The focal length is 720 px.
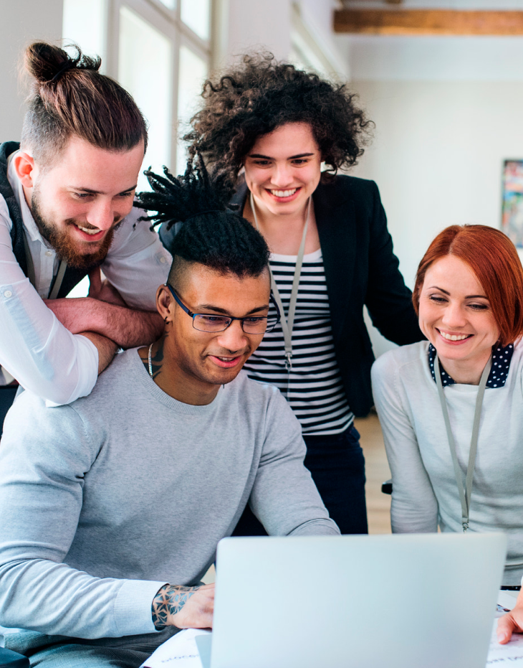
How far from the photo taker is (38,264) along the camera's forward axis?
147 centimetres

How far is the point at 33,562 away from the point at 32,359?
345mm

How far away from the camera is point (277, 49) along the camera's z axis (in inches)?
182

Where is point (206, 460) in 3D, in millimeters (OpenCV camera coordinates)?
(-111, 254, 1451)

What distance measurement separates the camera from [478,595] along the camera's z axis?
2.99 ft

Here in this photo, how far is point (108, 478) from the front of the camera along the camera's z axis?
1359mm

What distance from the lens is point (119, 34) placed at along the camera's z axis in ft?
9.55

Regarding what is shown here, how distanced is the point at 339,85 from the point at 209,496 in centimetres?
128

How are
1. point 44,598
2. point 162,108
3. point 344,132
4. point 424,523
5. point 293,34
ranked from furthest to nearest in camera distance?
point 293,34 > point 162,108 > point 344,132 > point 424,523 > point 44,598

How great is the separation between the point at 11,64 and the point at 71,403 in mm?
1267

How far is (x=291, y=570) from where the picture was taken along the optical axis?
854 mm

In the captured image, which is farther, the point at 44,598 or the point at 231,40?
the point at 231,40

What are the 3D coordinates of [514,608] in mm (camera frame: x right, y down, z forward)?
(434, 470, 1231)

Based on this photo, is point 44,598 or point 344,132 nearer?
point 44,598

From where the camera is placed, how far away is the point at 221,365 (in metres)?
1.43

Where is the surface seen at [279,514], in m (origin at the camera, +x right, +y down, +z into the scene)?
(0.04, 0.37, 1.49)

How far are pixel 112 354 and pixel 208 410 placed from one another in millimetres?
226

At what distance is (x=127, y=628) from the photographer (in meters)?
1.15

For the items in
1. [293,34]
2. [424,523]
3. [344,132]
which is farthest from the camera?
[293,34]

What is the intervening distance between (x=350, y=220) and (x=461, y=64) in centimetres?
572

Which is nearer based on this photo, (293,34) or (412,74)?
(293,34)

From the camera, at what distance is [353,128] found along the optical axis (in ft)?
6.91

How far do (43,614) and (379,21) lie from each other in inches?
246
